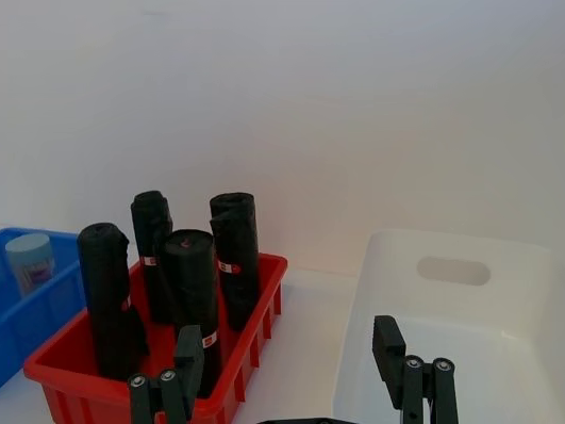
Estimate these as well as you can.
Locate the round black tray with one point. round black tray not visible
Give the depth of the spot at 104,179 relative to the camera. 25.8 in
